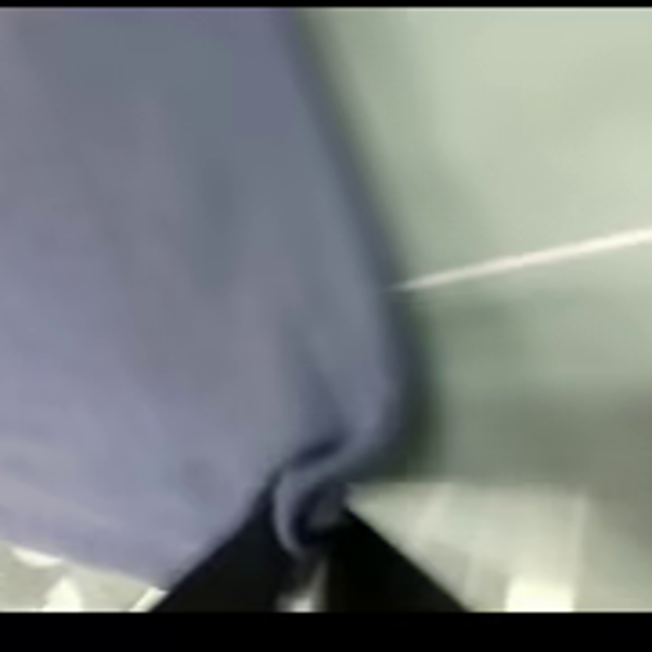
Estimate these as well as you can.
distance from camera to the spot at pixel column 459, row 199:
5 in.
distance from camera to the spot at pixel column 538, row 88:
4 in.
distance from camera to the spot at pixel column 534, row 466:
6 in.
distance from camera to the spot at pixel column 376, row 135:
5 in.
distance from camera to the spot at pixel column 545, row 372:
5 in.
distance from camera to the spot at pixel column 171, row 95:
5 in.
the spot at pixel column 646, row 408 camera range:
5 in.
